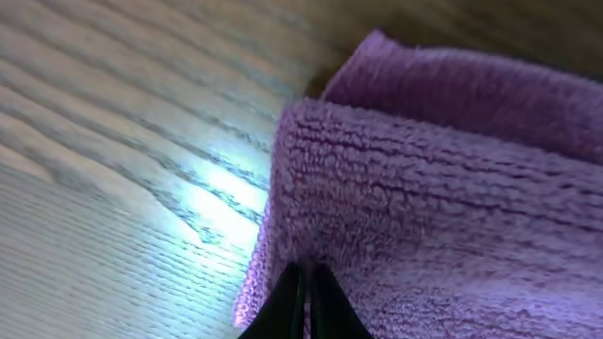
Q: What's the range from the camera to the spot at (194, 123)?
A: 10.8 centimeters
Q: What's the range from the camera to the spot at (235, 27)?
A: 9.8 centimeters
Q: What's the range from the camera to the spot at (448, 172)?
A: 9.9 centimeters
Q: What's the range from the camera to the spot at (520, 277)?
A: 10.8 centimeters
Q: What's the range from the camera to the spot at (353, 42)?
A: 9.6 centimeters
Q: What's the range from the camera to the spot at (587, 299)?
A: 10.9 centimeters
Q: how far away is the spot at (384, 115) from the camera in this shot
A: 9.6 centimeters
